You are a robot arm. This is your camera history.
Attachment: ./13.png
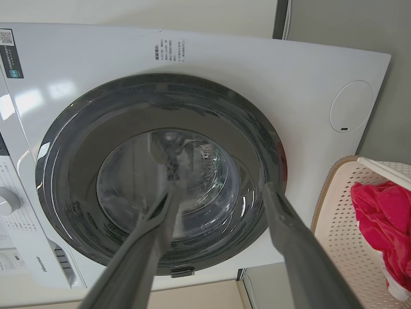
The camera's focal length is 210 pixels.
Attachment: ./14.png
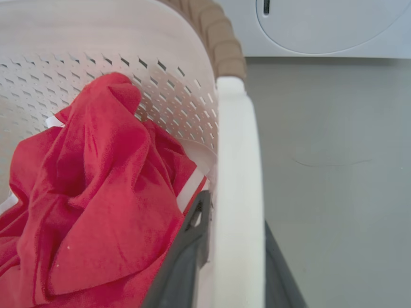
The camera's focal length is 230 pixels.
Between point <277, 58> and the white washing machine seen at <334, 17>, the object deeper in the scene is point <277, 58>.
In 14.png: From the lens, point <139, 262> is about 11 cm away.
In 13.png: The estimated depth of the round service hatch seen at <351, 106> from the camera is 41 cm.
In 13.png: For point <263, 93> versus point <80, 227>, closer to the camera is point <263, 93>.
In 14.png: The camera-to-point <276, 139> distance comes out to 20 cm.
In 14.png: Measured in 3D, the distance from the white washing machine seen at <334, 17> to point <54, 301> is 24 cm.
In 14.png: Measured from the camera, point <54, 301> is 11 cm away.
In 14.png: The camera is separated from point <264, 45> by 19 cm.
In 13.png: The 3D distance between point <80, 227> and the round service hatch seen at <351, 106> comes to 61 cm.
